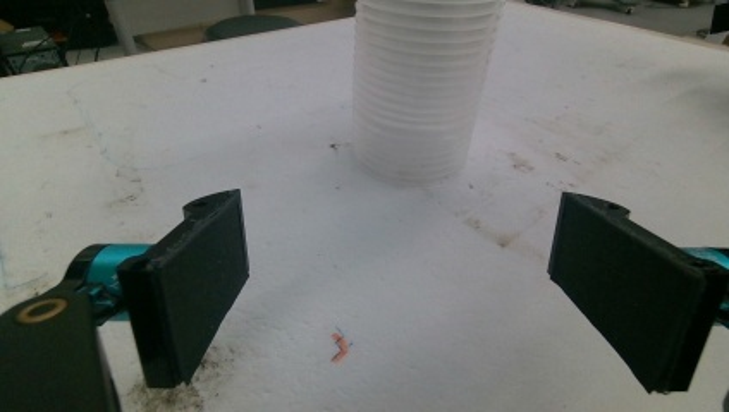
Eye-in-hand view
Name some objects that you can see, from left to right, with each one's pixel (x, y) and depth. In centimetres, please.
1. green chair: [238, 26], 114.5 cm
2. small orange scrap: [339, 340], 13.7 cm
3. stacked white plastic cup: [420, 66], 17.2 cm

